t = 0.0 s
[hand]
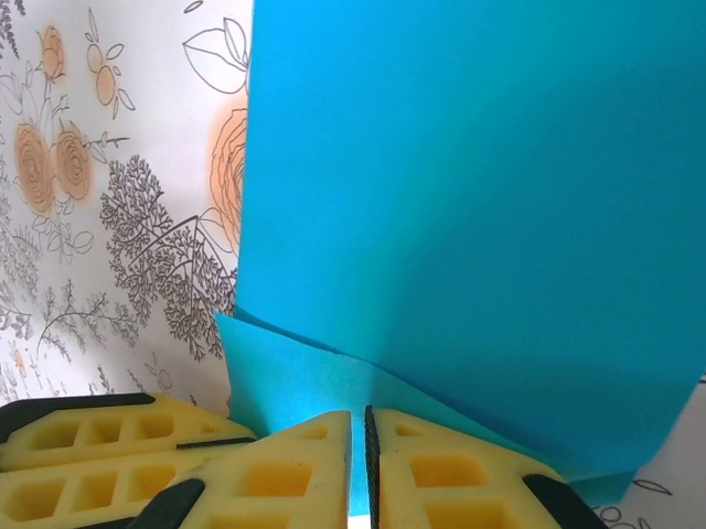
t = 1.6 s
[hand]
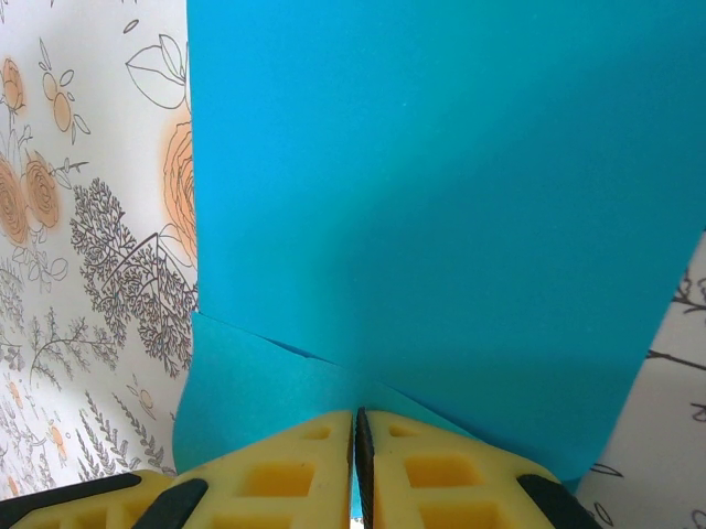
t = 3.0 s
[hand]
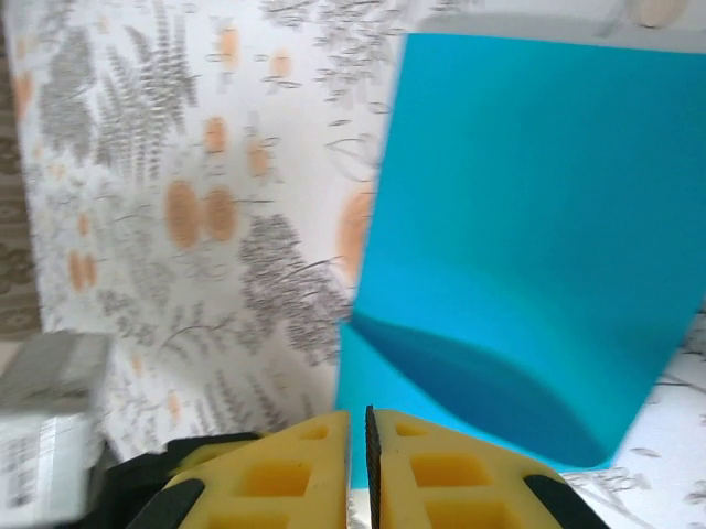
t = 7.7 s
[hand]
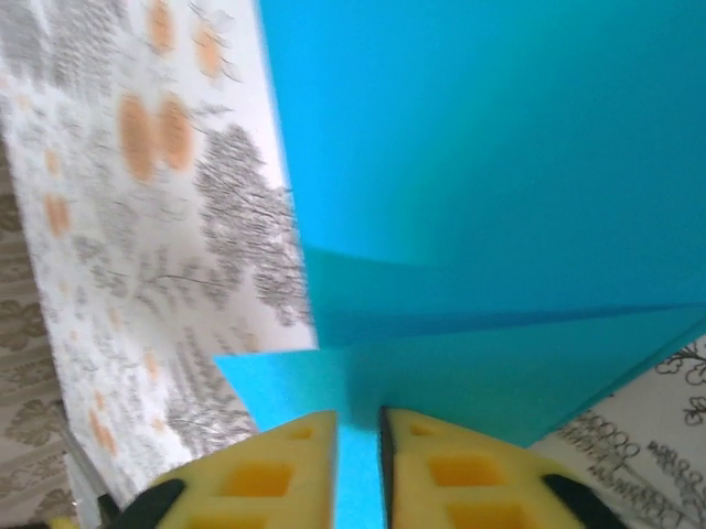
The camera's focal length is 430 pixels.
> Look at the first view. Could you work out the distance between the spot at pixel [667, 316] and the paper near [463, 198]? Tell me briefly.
Just about 1.4 inches.
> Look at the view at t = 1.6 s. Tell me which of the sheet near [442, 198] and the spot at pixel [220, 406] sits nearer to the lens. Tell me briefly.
Going with the sheet near [442, 198].
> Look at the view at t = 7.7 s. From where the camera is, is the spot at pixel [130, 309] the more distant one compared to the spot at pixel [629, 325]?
Yep
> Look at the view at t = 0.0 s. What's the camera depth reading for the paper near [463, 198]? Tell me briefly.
3.0 inches, roughly.
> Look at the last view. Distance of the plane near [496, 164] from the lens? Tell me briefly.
3.2 inches.
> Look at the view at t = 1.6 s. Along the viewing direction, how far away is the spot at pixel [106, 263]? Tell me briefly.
Approximately 5.8 inches.
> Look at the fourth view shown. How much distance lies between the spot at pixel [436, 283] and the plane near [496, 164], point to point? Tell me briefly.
Somewhere around 1.1 inches.
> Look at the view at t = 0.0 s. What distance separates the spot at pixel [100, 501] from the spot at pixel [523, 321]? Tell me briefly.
Roughly 4.2 inches in a straight line.
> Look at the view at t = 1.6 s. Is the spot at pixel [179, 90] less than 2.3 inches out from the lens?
Nope
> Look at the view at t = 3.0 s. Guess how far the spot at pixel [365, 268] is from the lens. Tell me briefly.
6.3 inches.
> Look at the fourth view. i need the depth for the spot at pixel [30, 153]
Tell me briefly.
Around 14.5 inches.
